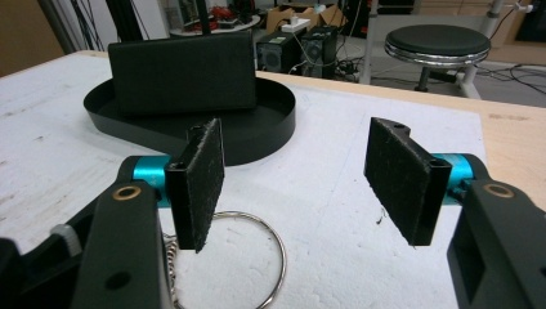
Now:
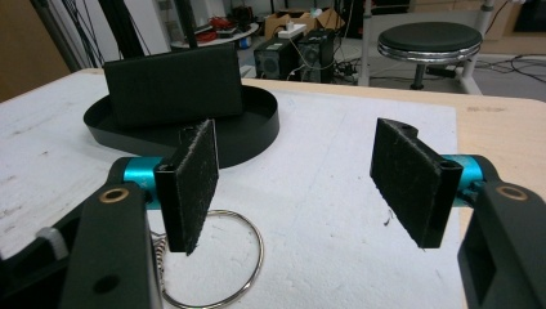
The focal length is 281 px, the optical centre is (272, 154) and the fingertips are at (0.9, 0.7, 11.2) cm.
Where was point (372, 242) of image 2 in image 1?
[404, 256]
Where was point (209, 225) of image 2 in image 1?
[223, 228]
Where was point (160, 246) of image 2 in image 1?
[171, 249]
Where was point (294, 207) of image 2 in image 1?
[316, 213]
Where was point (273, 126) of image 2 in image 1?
[290, 123]
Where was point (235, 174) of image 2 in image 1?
[249, 172]
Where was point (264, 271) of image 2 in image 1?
[287, 283]
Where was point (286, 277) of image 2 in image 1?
[312, 291]
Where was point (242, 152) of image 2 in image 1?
[257, 149]
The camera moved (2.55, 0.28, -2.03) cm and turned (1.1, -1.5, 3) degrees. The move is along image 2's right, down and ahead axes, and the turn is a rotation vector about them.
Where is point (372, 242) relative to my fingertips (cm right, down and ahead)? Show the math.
Same point in image 1: (404, 256)
Lens distortion: small
Without the rotation = (404, 256) rotated by (-1.1, 1.5, -3) degrees = (419, 256)
Parallax in x = 419 - 372 = 47 px
Pixels from centre = 419 - 272 = 147 px
Depth = (focal length · move right - pixels from centre · move ahead) / parallax = (281 · 2.55 - 147 · (-2.03)) / 47 = (716.55 - (-298.41)) / 47 = 1014.96 / 47 = 21.6 cm
Right of the camera = (x - centre x) · depth / focal length = (372 - 272) · 21.6 / 281 = 7.7 cm
Down from the camera = (y - centre y) · depth / focal length = (242 - 154) · 21.6 / 281 = 6.8 cm
Offset = (right, down, depth) - fingertips = (7.7, 6.8, 21.6) - (0.9, 0.7, 11.2) = (6.8, 6.1, 10.4) cm
Between the fingers? no
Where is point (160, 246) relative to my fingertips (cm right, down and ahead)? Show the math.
Same point in image 1: (171, 249)
Lens distortion: small
Without the rotation = (171, 249) rotated by (-1.1, 1.5, -3) degrees = (184, 259)
Parallax in x = 184 - 160 = 24 px
Pixels from centre = 184 - 272 = -88 px
Depth = (focal length · move right - pixels from centre · move ahead) / parallax = (281 · 2.55 - (-88) · (-2.03)) / 24 = (716.55 - 178.64) / 24 = 537.91 / 24 = 22.4 cm
Right of the camera = (x - centre x) · depth / focal length = (160 - 272) · 22.4 / 281 = -8.9 cm
Down from the camera = (y - centre y) · depth / focal length = (246 - 154) · 22.4 / 281 = 7.3 cm
Offset = (right, down, depth) - fingertips = (-8.9, 7.3, 22.4) - (0.9, 0.7, 11.2) = (-9.8, 6.6, 11.2) cm
Between the fingers? no
